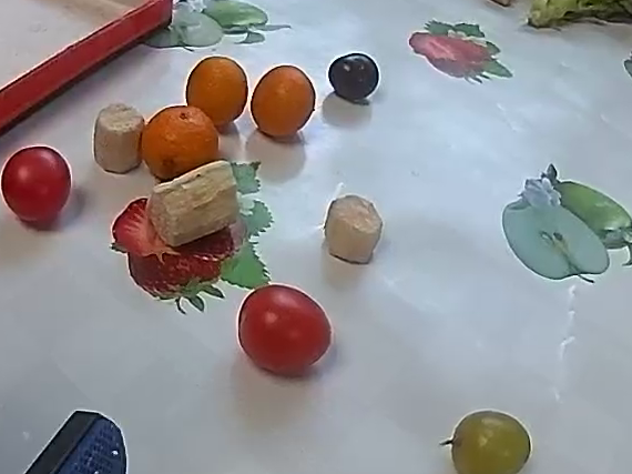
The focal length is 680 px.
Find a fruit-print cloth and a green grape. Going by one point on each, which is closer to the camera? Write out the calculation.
Fruit-print cloth: at (614, 223), depth ~ 36.6 cm
Green grape: at (491, 443), depth ~ 22.4 cm
Compare the depths: 22.4 < 36.6
Closer to the camera: green grape
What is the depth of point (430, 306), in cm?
29.0
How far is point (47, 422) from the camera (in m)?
0.207
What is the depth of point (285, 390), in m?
0.243
